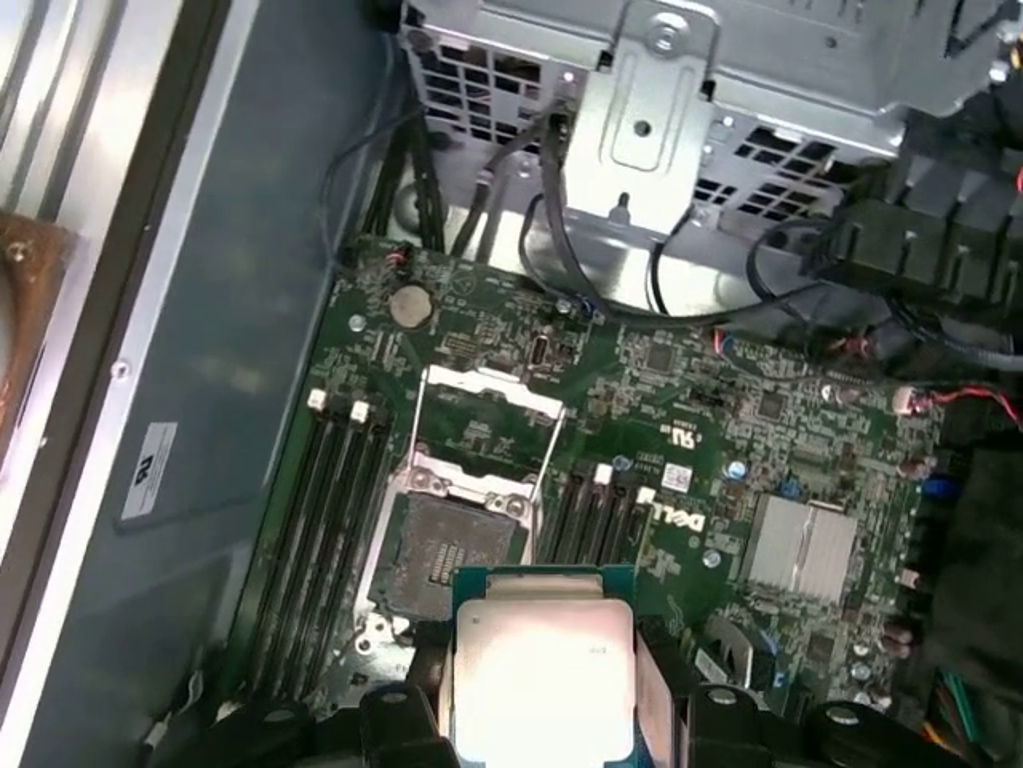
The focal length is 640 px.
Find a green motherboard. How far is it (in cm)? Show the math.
Position in the image: (752, 487)
Edge pixels: (281, 461), (890, 610)
Size in the image = sqrt((890 - 281)**2 + (610 - 461)**2) = 627 px
Real size ~ 30.0 cm
Distance from the camera = focal length * real size / size in the image = 640 * 30.0 / 627 = 30.6 cm
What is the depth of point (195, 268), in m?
0.175
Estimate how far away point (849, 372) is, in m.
0.304
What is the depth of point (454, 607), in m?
0.151
